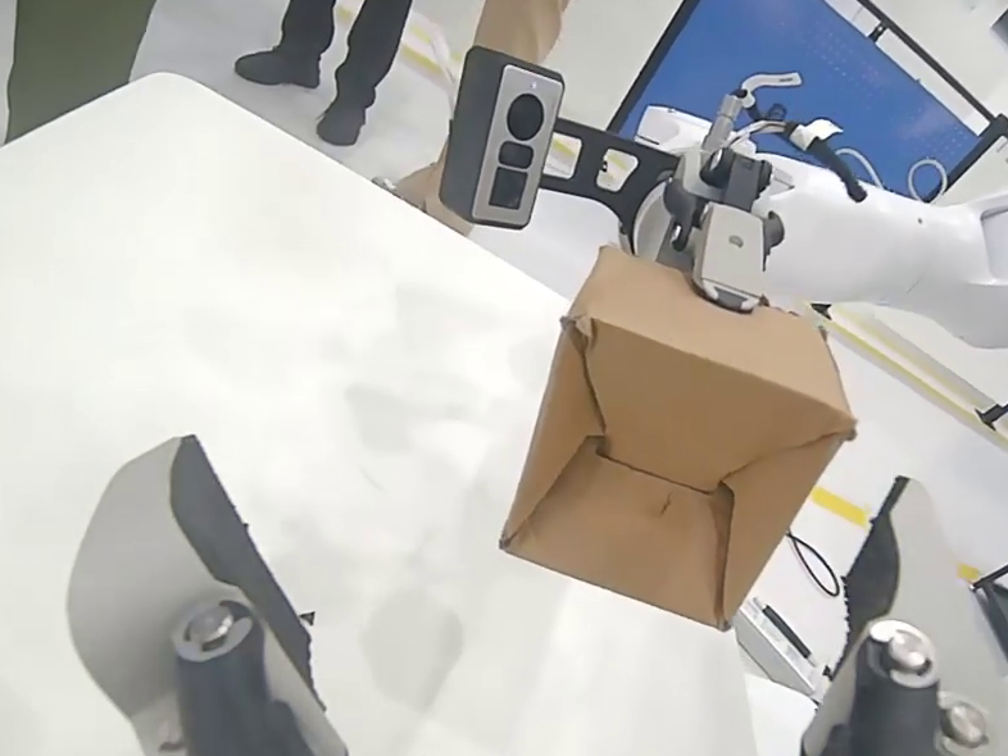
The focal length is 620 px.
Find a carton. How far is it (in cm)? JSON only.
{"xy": [685, 406], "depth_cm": 16.5}
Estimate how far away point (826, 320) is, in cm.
340.0
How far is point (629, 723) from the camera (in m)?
0.38
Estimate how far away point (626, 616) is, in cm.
42.9
